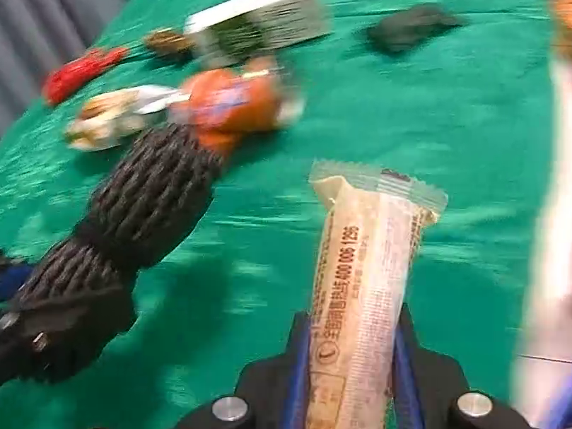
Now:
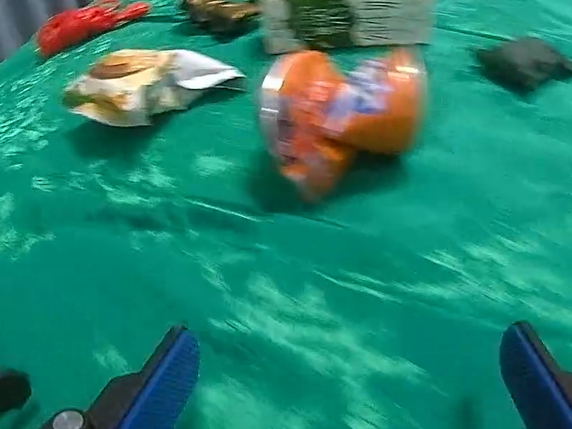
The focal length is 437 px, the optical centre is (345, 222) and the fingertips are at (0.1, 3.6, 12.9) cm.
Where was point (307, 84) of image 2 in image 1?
[206, 95]
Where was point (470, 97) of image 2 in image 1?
[353, 69]
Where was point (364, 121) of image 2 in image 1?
[237, 112]
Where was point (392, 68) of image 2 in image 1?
[255, 72]
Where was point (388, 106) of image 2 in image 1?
[251, 98]
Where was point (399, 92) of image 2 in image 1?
[257, 88]
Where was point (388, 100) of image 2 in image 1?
[251, 94]
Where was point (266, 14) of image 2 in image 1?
[199, 43]
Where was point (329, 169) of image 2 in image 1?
[222, 149]
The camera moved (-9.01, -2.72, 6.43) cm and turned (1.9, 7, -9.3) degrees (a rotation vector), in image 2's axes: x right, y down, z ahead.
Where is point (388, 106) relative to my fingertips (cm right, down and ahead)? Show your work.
In image 1: (251, 98)
Lens distortion: small
Without the rotation = (251, 98) rotated by (-1.9, -7, 9.3) degrees = (216, 92)
Shift in x = 216 - 388 = -172 px
Pixels from centre = 216 - 345 = -129 px
Depth = (focal length * move right - pixels from centre * move ahead) / shift = (437 * (-9.01) - (-129) * 6.43) / (-172) = (-3937.37 - (-829.47)) / (-172) = -3107.9 / (-172) = 18.1 cm
Right of the camera = (x - centre x) * depth / focal length = (388 - 345) * 18.1 / 437 = 1.8 cm
Down from the camera = (y - centre y) * depth / focal length = (106 - 222) * 18.1 / 437 = -4.8 cm
Offset = (right, down, depth) - fingertips = (1.8, -4.8, 18.1) - (0.1, 3.6, 12.9) = (1.7, -8.4, 5.2) cm
Between the fingers? no
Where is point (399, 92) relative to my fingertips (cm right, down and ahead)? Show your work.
In image 1: (257, 88)
Lens distortion: small
Without the rotation = (257, 88) rotated by (-1.9, -7, 9.3) degrees = (224, 83)
Shift in x = 224 - 399 = -175 px
Pixels from centre = 224 - 345 = -121 px
Depth = (focal length * move right - pixels from centre * move ahead) / shift = (437 * (-9.01) - (-121) * 6.43) / (-175) = (-3937.37 - (-778.03)) / (-175) = -3159.34 / (-175) = 18.1 cm
Right of the camera: about 2.3 cm
Down from the camera: about -5.6 cm
Offset = (right, down, depth) - fingertips = (2.3, -5.6, 18.1) - (0.1, 3.6, 12.9) = (2.2, -9.2, 5.2) cm
Between the fingers? no
